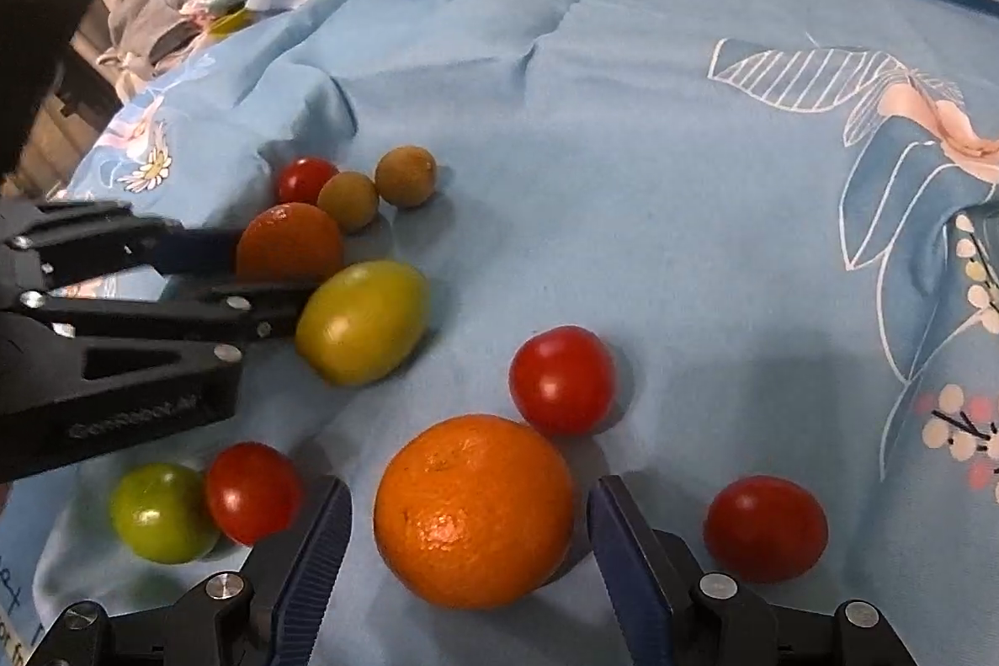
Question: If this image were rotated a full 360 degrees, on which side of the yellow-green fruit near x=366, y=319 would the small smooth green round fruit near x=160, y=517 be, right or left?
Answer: left

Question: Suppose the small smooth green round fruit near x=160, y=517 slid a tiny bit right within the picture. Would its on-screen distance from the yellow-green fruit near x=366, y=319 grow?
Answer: no

